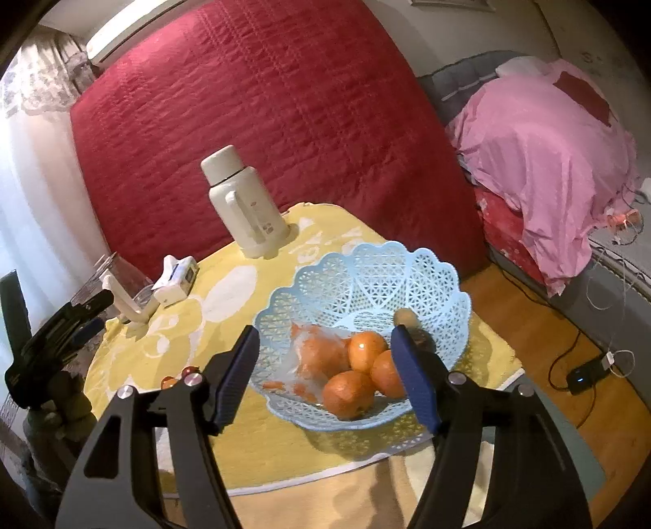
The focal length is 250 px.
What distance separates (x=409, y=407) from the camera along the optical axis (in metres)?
0.14

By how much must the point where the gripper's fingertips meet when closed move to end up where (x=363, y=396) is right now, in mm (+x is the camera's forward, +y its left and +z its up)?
(35, -29, -59)

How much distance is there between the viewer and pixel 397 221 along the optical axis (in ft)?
3.50

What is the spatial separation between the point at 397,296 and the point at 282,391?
0.535 feet

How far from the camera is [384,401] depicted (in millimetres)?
178

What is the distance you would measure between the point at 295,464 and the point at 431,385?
7.05 inches

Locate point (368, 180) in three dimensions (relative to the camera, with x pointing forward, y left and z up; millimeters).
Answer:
(1014, -194, 368)

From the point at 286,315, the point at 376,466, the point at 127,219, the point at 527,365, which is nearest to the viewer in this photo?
the point at 376,466

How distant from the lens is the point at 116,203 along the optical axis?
90.5cm

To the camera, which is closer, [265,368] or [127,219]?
[265,368]

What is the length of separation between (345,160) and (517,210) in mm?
780

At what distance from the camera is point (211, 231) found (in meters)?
1.01

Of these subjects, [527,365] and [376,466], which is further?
[527,365]

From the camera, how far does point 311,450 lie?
0.18m

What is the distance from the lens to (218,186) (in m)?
0.47

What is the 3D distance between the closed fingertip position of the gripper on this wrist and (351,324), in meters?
0.16

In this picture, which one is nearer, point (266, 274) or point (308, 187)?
point (266, 274)

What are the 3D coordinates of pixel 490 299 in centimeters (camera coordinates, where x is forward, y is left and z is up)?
(99.2, -79.5, -15.7)

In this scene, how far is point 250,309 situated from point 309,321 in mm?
145

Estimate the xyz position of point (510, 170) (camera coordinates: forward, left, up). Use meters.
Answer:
(0.766, -0.778, 0.398)

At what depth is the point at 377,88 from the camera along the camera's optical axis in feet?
2.98

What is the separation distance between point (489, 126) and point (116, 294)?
60.02 inches

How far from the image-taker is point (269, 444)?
197mm

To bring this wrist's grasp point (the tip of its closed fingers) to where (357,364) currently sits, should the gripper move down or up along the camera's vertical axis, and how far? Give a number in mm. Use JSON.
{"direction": "down", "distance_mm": 49}

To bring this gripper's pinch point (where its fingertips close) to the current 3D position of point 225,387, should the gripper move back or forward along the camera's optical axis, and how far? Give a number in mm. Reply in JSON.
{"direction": "back", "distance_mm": 53}

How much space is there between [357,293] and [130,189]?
3.961 ft

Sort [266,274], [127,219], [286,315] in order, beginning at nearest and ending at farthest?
[286,315], [266,274], [127,219]
